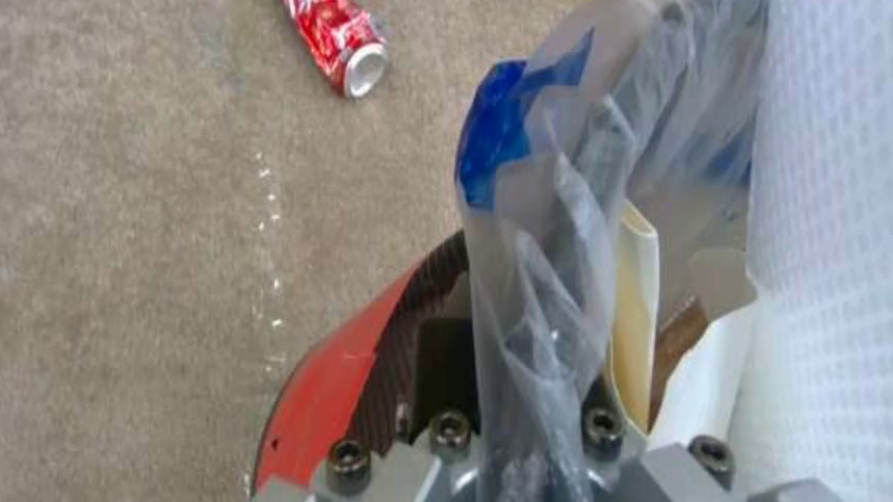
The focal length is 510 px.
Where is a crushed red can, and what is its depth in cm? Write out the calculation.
Location: (340, 32)
Opposite edges: (300, 30), (352, 0)
Size in the image = sqrt((352 - 300)^2 + (30 - 0)^2) = 60 px
Actual size: about 5.9 cm
Distance = focal length * actual size / size in the image = 510 * 5.9 / 60 = 50.1 cm
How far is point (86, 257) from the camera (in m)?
0.401
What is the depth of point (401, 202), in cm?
53.3
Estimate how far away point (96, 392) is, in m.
0.379
